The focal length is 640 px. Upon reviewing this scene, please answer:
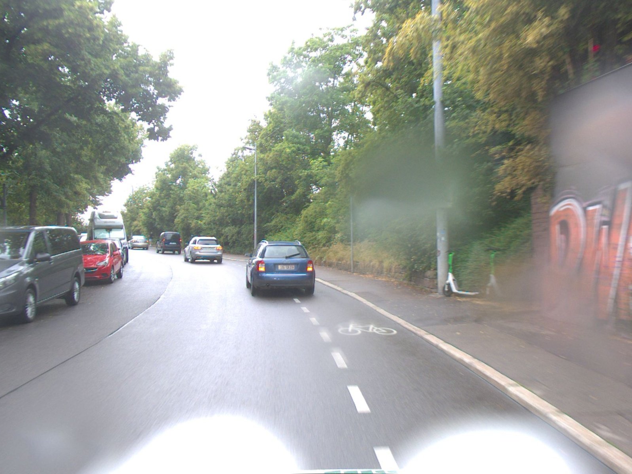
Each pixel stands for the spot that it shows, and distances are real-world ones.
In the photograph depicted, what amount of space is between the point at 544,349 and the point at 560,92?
195 inches

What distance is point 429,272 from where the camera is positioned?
17633mm

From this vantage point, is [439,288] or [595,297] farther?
[439,288]

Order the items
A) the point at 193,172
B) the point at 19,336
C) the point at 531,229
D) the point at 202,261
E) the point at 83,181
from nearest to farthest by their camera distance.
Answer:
1. the point at 19,336
2. the point at 531,229
3. the point at 83,181
4. the point at 202,261
5. the point at 193,172

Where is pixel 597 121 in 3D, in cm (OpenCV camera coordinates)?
(436, -170, 969)

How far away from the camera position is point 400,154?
17.4 m

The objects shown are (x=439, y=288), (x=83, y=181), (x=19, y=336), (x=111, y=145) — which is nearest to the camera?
(x=19, y=336)

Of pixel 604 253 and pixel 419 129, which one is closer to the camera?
pixel 604 253

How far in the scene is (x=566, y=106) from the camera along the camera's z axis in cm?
1084

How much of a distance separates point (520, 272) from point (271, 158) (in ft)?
104

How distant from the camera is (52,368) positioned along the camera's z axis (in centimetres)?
784

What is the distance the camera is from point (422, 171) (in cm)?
1756

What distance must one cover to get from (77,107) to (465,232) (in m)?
11.9

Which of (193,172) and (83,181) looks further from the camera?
(193,172)

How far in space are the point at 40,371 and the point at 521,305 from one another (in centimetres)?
906

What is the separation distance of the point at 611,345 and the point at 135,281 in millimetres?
18385

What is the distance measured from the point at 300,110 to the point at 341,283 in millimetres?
21406

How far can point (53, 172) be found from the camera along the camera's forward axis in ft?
83.4

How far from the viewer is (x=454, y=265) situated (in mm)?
15927

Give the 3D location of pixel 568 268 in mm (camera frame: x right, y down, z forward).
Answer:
(4189, 500, 10423)

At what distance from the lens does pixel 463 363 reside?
7.86 meters

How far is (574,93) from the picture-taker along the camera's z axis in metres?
10.5

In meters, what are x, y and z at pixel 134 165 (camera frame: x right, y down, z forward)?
(-7.59, -2.86, 27.06)
